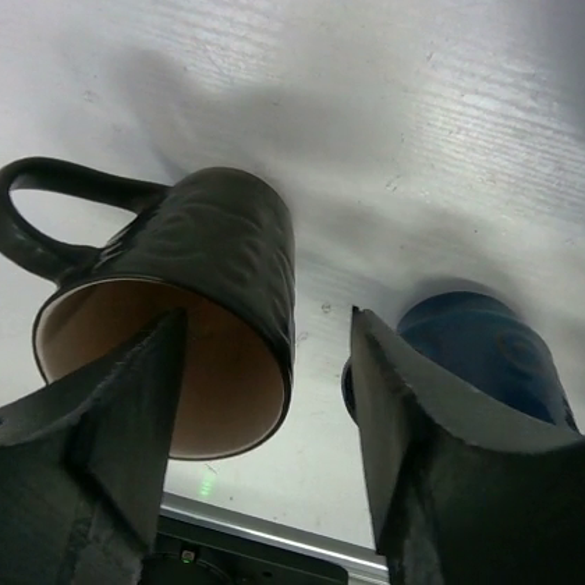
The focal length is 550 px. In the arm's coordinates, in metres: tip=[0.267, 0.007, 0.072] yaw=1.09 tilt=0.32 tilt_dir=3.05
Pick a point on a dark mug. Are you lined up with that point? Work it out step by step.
Dark mug: at (206, 250)
Spot straight below the gripper: (264, 345)
Gap right in the picture ~ -0.015 m
Gap up in the picture ~ 0.026 m
Picture right, in the arm's axes = (cos(yaw), sin(yaw)) = (cos(1.09), sin(1.09)) = (0.462, 0.887)
Picture up, in the arm's axes = (-sin(yaw), cos(yaw)) = (-0.887, 0.462)
Move = gap right * picture right + gap up * picture up = -0.015 * (0.462, 0.887) + 0.026 * (-0.887, 0.462) = (-0.030, -0.001) m
Goal = tip + move = (0.267, 0.007) + (-0.030, -0.001) = (0.237, 0.006) m
Length of the move = sqrt((-0.030)**2 + (-0.001)**2) = 0.030 m
Lined up (within 0.02 m)? 0.030 >= 0.02, so no
